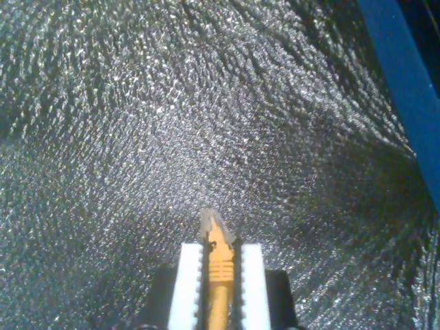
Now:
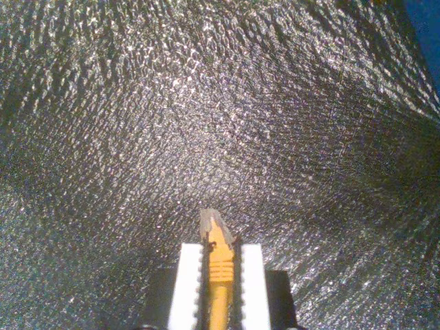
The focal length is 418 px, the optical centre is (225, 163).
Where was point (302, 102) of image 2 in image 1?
[278, 130]
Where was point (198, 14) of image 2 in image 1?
[180, 48]
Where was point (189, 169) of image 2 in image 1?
[171, 192]
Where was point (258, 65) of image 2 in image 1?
[237, 95]
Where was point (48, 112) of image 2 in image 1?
[36, 137]
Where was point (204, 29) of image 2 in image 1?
[186, 61]
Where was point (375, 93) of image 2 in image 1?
[344, 123]
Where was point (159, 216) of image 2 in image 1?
[142, 237]
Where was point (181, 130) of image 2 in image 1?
[164, 155]
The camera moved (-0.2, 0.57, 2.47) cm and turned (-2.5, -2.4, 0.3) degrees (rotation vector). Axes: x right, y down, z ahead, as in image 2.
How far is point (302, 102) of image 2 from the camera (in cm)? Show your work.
Same point in image 1: (278, 130)
Lens distortion: small
With the camera's turn undone = (278, 130) rotated by (2.5, 2.4, -0.3) degrees = (296, 111)
Disparity in y = 111 - 102 = 9 px, too small to triangulate
Estimated depth ≈ 40.3 cm
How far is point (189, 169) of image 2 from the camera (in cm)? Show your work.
Same point in image 1: (171, 192)
Lens distortion: small
With the camera's turn undone = (171, 192) rotated by (2.5, 2.4, -0.3) degrees = (189, 174)
Disparity in y = 174 - 169 = 5 px, too small to triangulate
Estimated depth ≈ 38.6 cm
